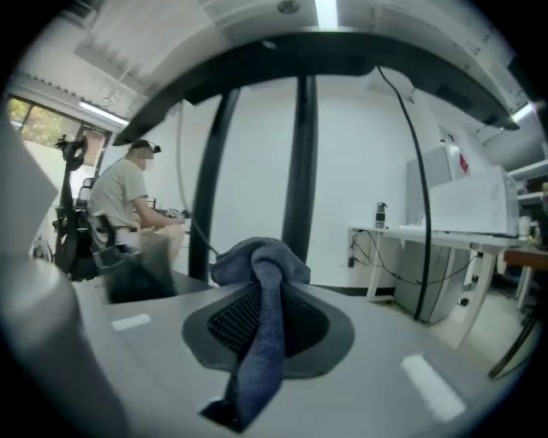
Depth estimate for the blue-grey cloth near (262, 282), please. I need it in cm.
9.5 centimeters

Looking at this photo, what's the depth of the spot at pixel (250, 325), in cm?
7.6 centimeters

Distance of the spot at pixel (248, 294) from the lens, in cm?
8.0 centimeters

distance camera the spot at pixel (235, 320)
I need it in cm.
6.4 centimeters

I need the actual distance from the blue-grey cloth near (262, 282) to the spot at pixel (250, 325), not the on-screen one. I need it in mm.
34 millimeters

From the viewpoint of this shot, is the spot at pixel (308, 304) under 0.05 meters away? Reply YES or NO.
NO

